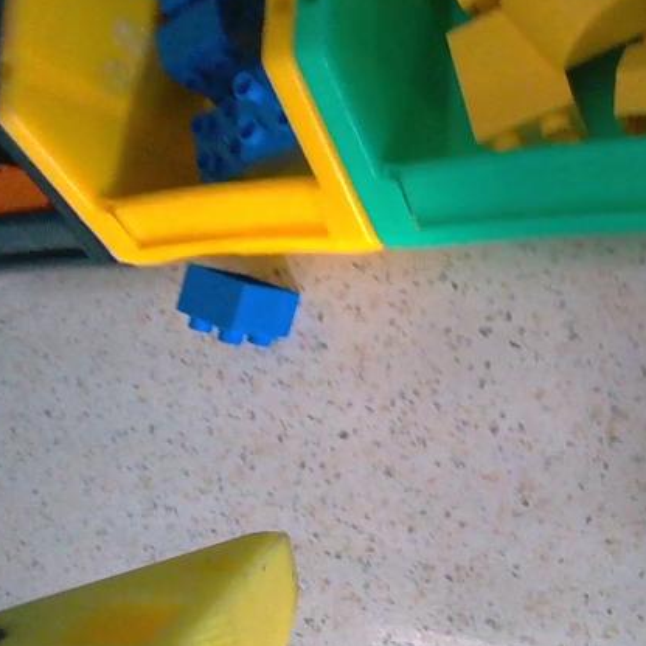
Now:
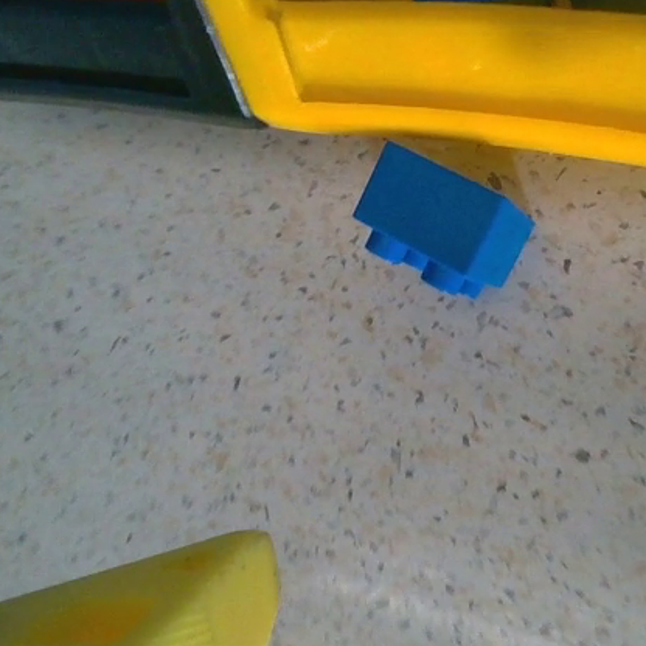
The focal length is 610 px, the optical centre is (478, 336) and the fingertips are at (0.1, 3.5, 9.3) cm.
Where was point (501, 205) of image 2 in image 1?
[244, 289]
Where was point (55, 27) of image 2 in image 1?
[14, 231]
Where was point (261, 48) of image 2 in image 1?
[109, 227]
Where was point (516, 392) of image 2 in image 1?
[303, 401]
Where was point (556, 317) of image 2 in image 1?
[318, 349]
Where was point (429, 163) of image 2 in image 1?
[214, 271]
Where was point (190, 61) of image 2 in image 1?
[82, 238]
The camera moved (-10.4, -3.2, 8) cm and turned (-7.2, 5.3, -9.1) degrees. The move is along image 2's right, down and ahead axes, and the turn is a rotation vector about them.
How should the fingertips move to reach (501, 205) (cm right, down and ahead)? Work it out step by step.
In image 1: (244, 289)
Lens distortion: small
With the camera's turn undone = (244, 289) rotated by (7.2, -5.3, 9.1) degrees = (188, 164)
Shift in x = 188 - 501 = -313 px
Pixels from centre = 188 - 478 = -290 px
Depth = (focal length × move right - pixels from centre × move ahead) / shift = (610 × (-10.4) - (-290) × 8) / (-313) = (-6344 - (-2320)) / (-313) = -4024 / (-313) = 12.9 cm
Right of the camera = (x - centre x) × depth / focal length = (501 - 478) × 12.9 / 610 = 0.5 cm
Down from the camera = (y - centre y) × depth / focal length = (205 - 336) × 12.9 / 610 = -2.8 cm
Offset = (right, down, depth) - fingertips = (0.5, -2.8, 12.9) - (0.1, 3.5, 9.3) = (0.4, -6.3, 3.6) cm
Would the fingertips close on that exact spot? no
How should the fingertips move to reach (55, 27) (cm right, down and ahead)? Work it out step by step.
In image 1: (14, 231)
Lens distortion: small
With the camera's turn undone = (14, 231) rotated by (7.2, -5.3, 9.1) degrees = (-71, 51)
Shift in x = -71 - 55 = -126 px
Pixels from centre = -71 - 478 = -549 px
Depth = (focal length × move right - pixels from centre × move ahead) / shift = (610 × (-10.4) - (-549) × 8) / (-126) = (-6344 - (-4392)) / (-126) = -1952 / (-126) = 15.5 cm
Right of the camera ≈ -10.9 cm
Down from the camera ≈ -8.0 cm
Offset = (right, down, depth) - fingertips = (-10.9, -8.0, 15.5) - (0.1, 3.5, 9.3) = (-11.0, -11.5, 6.2) cm
Would the fingertips close on that exact spot? no
